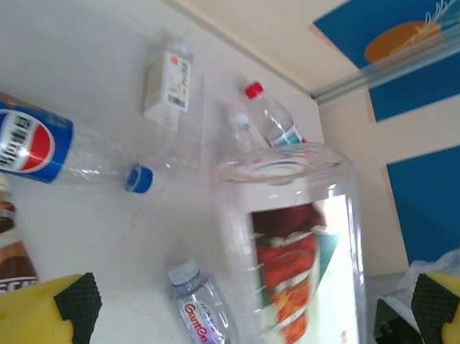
If the next step is backing off from the brown Nescafe bottle at column 11, row 269, which way, left or right in the camera image, should the gripper head?
[A] right
[B] left
-> [A]
If the gripper must move toward the brown Nescafe bottle at column 11, row 269, should it shift right or left in this view?
[A] right
[B] left
-> [B]
Someone sees this photo directly on a screen. Which half, right or left, should they look at to find the Pepsi bottle at column 36, row 144?
[A] left
[B] right
-> [A]
